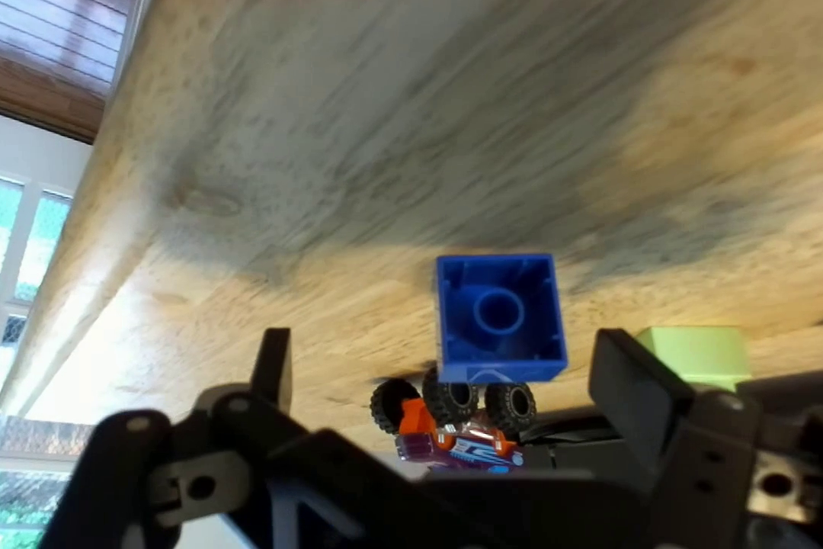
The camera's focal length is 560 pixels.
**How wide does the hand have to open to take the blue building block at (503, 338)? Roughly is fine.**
3 cm

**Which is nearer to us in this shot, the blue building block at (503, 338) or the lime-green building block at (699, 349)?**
the blue building block

